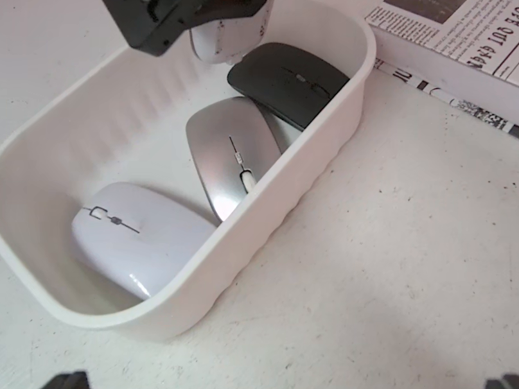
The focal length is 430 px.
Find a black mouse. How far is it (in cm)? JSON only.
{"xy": [279, 76], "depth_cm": 33.6}
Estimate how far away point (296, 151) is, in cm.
24.8
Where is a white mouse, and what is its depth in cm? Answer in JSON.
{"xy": [137, 233], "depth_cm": 26.8}
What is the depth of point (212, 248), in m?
0.219
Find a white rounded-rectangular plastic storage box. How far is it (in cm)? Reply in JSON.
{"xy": [107, 135], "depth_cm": 33.8}
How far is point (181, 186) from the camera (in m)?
0.314
